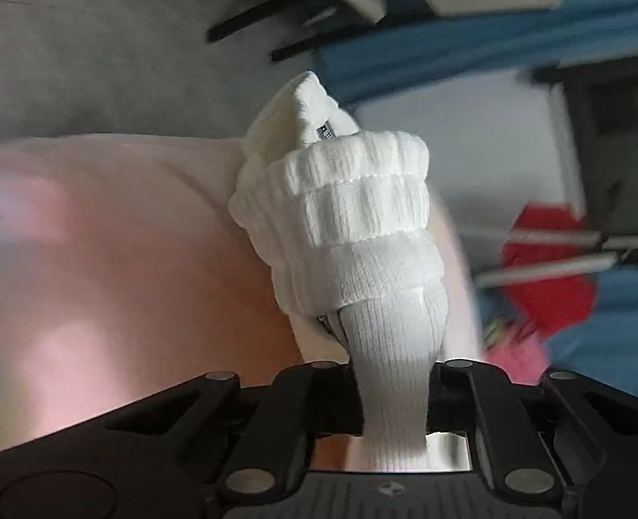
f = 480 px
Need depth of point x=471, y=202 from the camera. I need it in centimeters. 172.6 cm
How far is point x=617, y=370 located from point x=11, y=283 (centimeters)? 190.3 cm
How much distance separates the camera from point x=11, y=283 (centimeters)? 18.3 cm
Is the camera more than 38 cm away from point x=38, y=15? yes
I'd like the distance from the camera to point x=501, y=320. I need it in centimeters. 153.0 cm
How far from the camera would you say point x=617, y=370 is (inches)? 60.7 in
